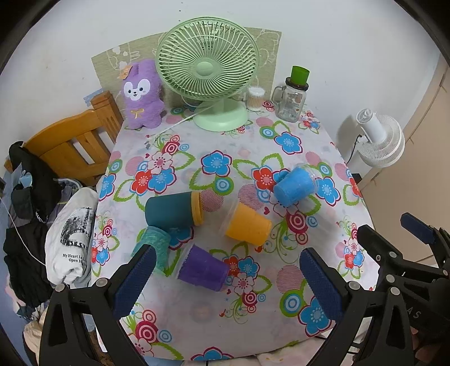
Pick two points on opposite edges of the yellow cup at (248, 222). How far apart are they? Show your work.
True size ~ 5.7 cm
Opposite edges: (240, 240), (255, 211)
Apparent size = sqrt((255 - 240)**2 + (240 - 211)**2) = 33 px
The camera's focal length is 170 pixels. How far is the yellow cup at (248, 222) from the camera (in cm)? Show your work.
Distance from the camera = focal length * true size / apparent size = 170 * 5.7 / 33 = 29.4 cm
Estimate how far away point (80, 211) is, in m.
0.460
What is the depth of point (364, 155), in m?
0.609
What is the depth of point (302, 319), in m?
0.250
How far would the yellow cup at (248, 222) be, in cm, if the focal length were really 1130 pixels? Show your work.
Distance from the camera = focal length * true size / apparent size = 1130 * 5.7 / 33 = 195.2 cm
